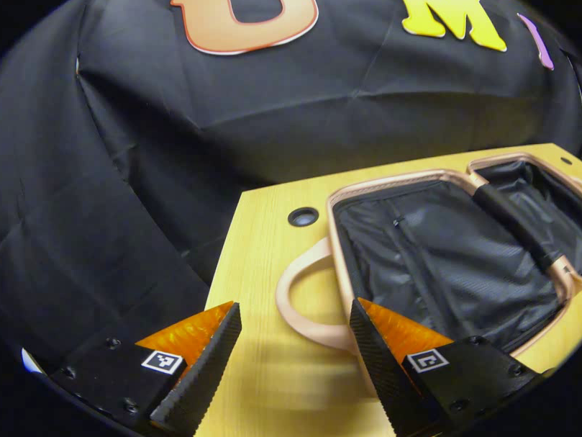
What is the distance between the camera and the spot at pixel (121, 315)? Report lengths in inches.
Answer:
It's 14.5 inches away.
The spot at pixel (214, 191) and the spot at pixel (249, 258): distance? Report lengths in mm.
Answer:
Straight line: 240 millimetres.
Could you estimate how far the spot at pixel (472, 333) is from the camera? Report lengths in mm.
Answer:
The depth is 121 millimetres.
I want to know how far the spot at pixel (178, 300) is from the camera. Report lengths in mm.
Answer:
Around 482 millimetres.
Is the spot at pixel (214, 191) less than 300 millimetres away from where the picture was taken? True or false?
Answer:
false
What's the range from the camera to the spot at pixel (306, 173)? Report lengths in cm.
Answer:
Its depth is about 45.1 centimetres.
